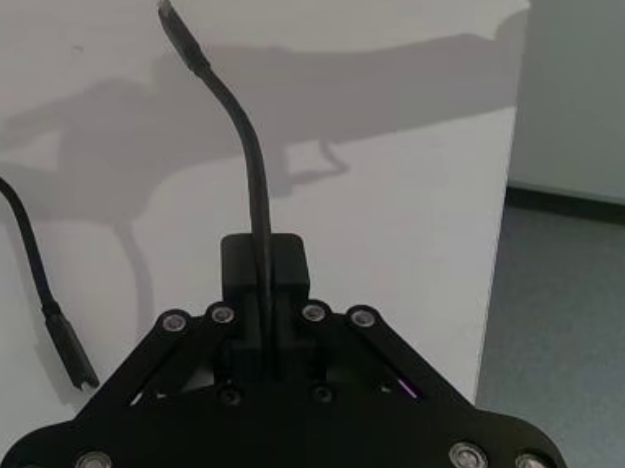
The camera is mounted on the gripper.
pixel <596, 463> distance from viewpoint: 1.081 m
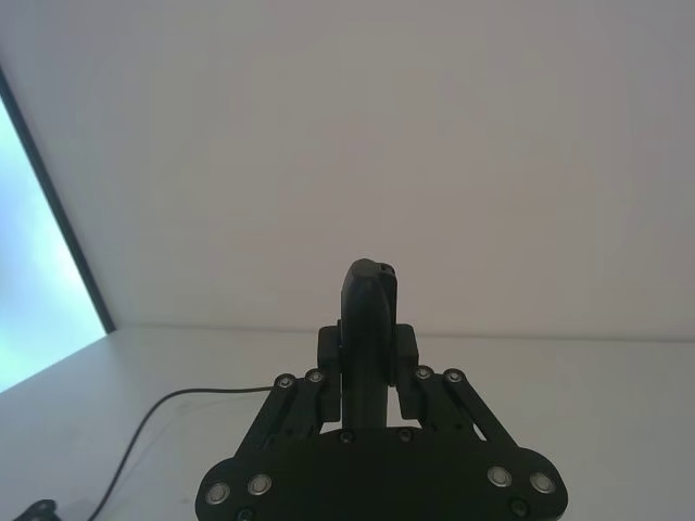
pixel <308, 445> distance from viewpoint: 0.111 m
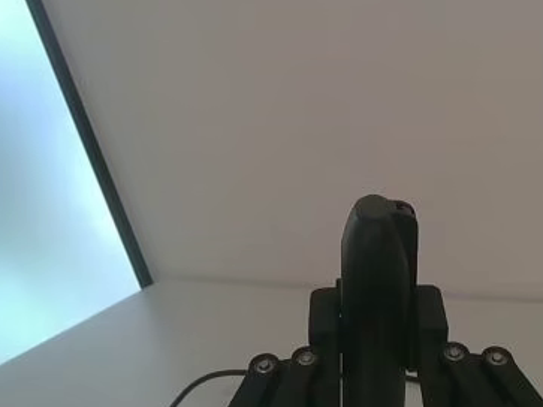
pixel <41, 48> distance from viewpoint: 0.927 m
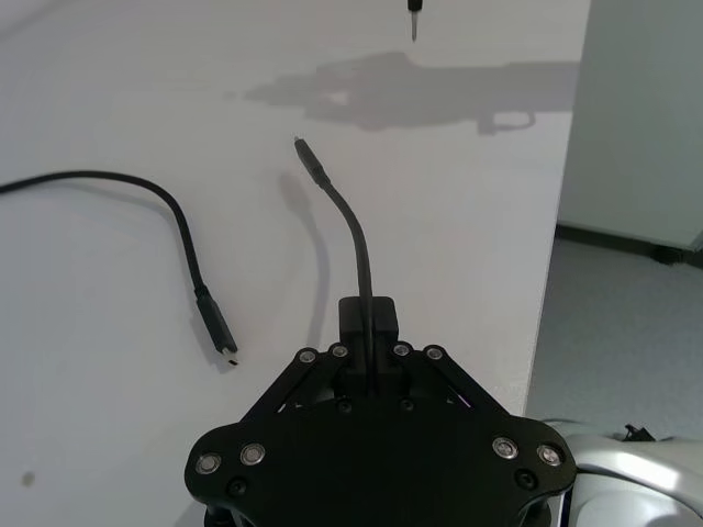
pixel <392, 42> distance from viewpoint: 0.366 m
